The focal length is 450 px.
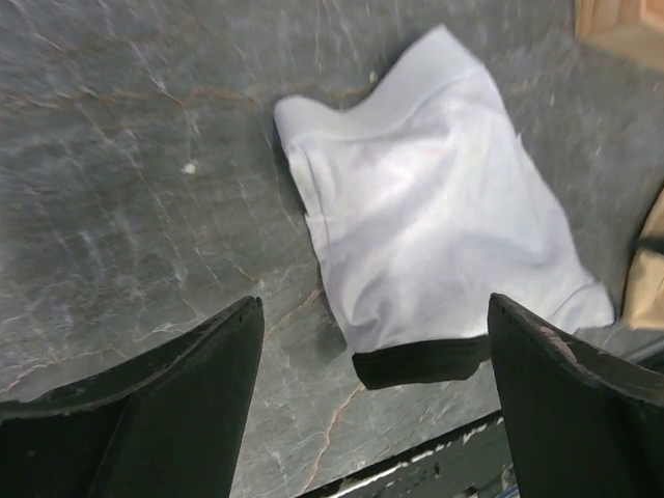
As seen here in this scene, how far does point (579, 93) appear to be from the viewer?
13.29 inches

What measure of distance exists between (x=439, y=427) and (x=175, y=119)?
0.749 feet

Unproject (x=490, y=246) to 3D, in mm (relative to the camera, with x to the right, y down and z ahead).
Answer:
(82, -1, 225)

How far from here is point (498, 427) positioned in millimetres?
309

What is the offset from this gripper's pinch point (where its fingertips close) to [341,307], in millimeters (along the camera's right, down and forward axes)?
(-9, 9, 70)

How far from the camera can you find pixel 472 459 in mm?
296

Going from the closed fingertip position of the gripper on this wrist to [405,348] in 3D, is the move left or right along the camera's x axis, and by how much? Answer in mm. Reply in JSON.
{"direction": "right", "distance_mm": 19}

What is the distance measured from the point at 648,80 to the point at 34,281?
505mm

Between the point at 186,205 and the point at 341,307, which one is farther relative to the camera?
the point at 341,307

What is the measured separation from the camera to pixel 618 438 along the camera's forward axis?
63 millimetres

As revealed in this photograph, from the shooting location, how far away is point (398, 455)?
0.260 metres

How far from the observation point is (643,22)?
291 millimetres

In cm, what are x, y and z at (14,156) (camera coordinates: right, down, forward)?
(-10.4, -3.1, 15.8)

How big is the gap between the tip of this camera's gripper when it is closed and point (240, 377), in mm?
48

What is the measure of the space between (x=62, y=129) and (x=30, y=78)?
0.058 ft

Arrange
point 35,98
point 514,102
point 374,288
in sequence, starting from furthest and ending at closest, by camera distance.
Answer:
point 514,102 → point 374,288 → point 35,98

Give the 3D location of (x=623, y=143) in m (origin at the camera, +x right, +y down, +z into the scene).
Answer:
(0.265, -0.096, 0.382)

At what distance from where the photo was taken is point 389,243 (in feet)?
0.685

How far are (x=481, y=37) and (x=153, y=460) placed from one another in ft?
0.937

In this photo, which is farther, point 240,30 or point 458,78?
point 458,78

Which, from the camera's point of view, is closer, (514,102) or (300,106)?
(300,106)

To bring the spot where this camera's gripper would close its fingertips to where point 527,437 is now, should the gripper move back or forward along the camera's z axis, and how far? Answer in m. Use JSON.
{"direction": "back", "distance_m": 0.044}

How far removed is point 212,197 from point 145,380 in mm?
118

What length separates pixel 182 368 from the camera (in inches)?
3.61

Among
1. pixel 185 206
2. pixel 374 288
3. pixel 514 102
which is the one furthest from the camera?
pixel 514 102

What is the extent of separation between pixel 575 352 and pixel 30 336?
0.171 metres

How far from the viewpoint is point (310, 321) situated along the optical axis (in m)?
0.222
